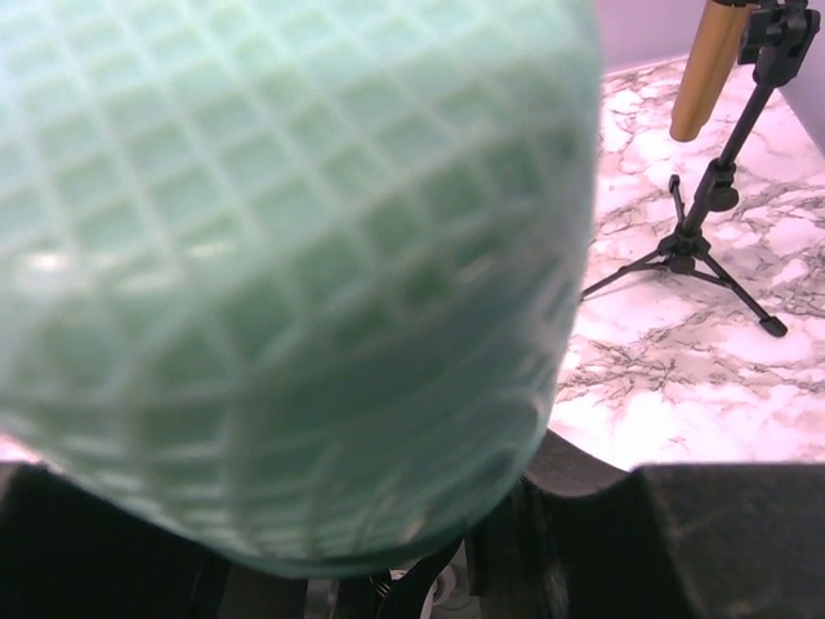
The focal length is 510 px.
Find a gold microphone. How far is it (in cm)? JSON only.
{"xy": [723, 25], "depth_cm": 34.5}
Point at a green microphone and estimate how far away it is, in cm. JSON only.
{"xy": [297, 222], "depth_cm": 4.5}
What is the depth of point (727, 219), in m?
0.526
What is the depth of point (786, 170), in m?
0.538
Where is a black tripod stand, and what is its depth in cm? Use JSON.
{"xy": [780, 32], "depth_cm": 27.4}
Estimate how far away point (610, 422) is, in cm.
46.0
